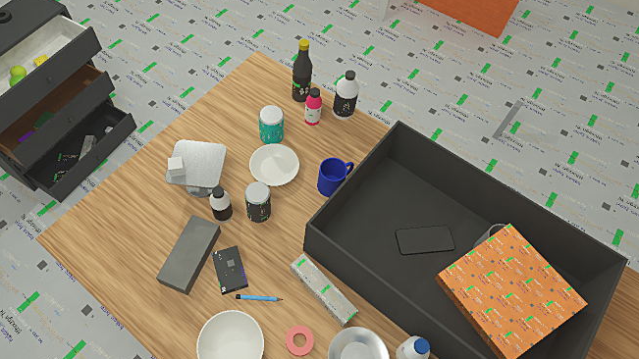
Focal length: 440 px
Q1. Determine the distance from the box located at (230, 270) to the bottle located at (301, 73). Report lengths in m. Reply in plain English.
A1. Approximately 0.61 m.

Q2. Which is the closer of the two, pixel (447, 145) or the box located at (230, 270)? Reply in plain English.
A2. Should be the box located at (230, 270).

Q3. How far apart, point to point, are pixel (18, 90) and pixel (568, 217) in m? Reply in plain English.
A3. Looks like 2.55 m.

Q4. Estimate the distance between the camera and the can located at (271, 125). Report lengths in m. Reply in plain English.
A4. Roughly 1.25 m.

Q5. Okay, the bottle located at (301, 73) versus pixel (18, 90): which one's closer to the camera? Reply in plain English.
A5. The bottle located at (301, 73), I think.

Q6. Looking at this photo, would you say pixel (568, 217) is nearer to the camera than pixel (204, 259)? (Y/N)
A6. N

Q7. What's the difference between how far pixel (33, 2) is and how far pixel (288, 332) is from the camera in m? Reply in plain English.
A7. Looks like 0.72 m.

